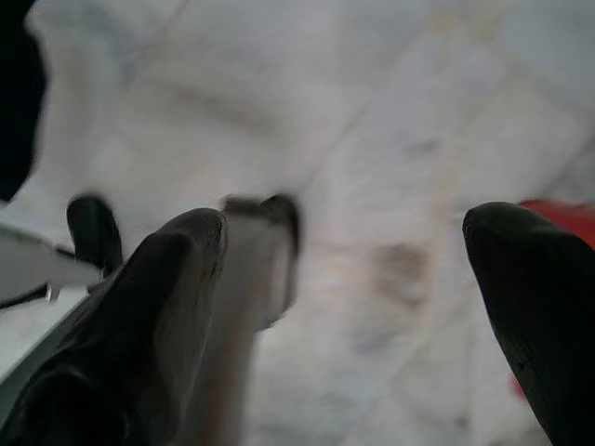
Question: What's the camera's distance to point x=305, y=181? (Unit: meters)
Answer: Point x=305, y=181 sits about 0.60 meters away.

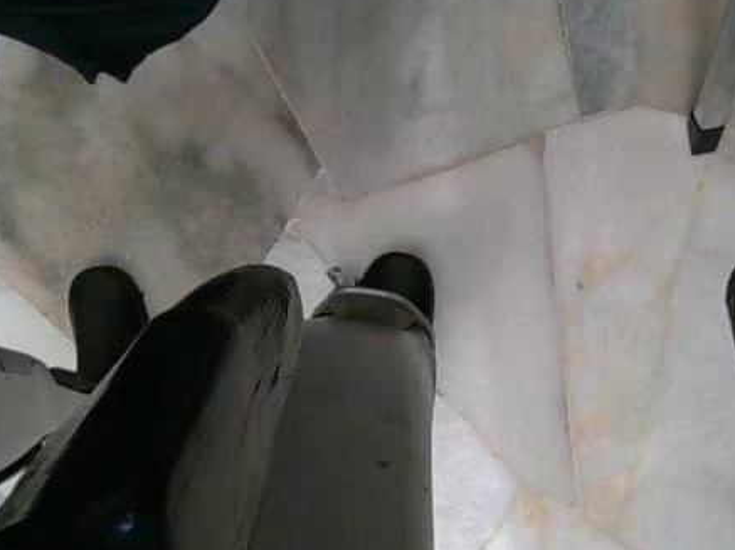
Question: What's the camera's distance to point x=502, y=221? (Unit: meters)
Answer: Point x=502, y=221 sits about 0.59 meters away.

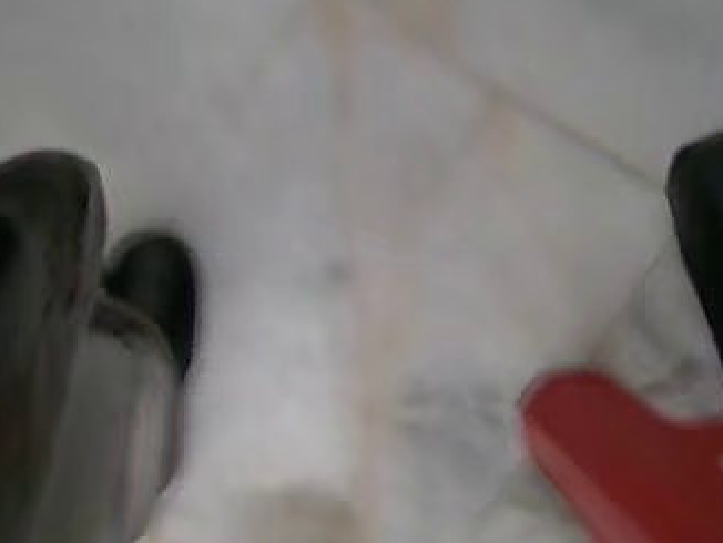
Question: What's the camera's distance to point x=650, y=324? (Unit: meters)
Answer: Point x=650, y=324 sits about 0.70 meters away.

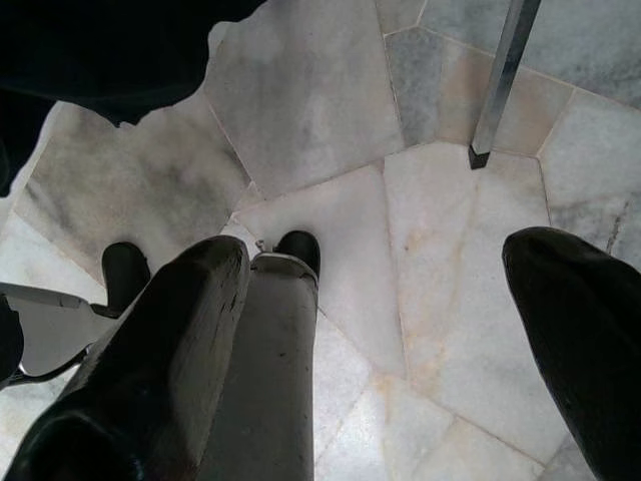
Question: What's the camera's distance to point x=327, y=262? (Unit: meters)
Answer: Point x=327, y=262 sits about 0.61 meters away.

